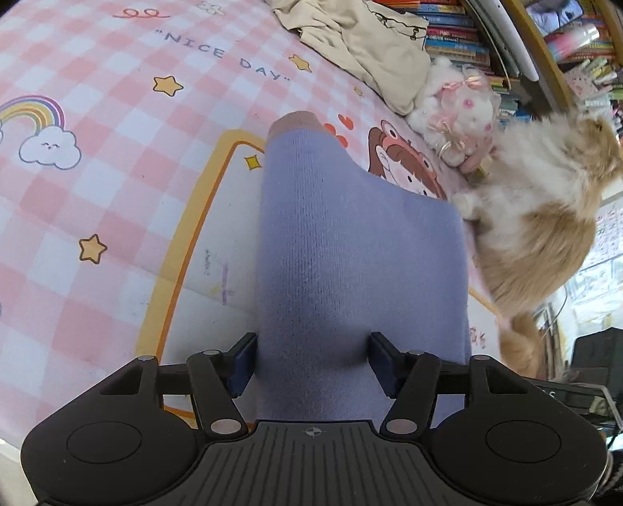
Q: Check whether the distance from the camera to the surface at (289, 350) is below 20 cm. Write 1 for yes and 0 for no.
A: 1
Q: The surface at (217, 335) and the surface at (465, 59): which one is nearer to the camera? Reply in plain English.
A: Between the surface at (217, 335) and the surface at (465, 59), the one more in the foreground is the surface at (217, 335).
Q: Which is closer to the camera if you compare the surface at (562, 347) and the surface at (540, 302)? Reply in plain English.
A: From the camera's viewpoint, the closer of the surface at (562, 347) and the surface at (540, 302) is the surface at (540, 302).
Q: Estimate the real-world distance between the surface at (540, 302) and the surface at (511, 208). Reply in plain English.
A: Straight-line distance, the surface at (540, 302) to the surface at (511, 208): 18.4 cm.
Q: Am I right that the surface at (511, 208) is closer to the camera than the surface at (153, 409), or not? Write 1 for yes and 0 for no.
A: 0
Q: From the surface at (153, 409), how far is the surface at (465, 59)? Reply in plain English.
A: The surface at (153, 409) and the surface at (465, 59) sit about 67.3 cm from each other.
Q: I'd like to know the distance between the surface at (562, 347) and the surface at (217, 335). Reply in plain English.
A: A straight line from the surface at (562, 347) to the surface at (217, 335) would be 74.8 cm long.
